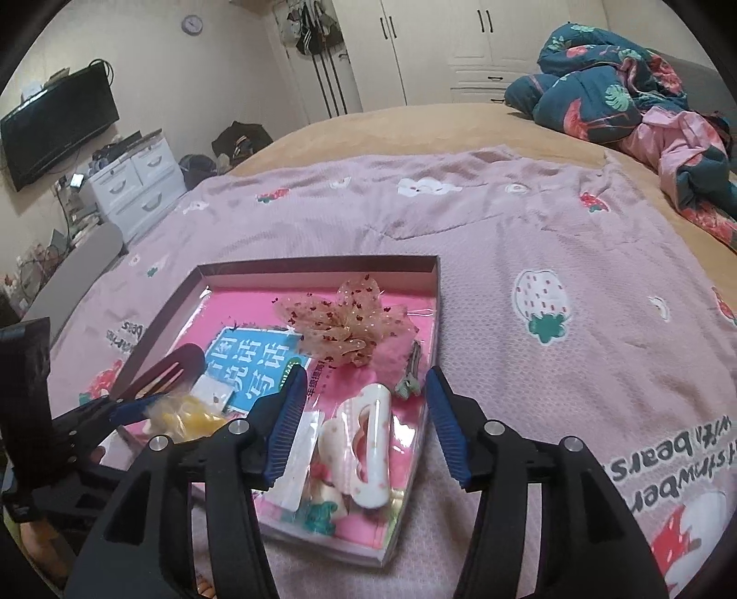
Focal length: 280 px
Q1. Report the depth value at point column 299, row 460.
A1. 15.3 cm

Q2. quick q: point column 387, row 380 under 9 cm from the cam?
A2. No

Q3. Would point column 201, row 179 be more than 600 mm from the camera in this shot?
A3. Yes

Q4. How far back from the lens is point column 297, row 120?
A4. 281.6 cm

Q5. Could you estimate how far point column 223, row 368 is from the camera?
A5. 23.9 cm

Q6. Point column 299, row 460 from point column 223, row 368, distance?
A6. 13.2 cm

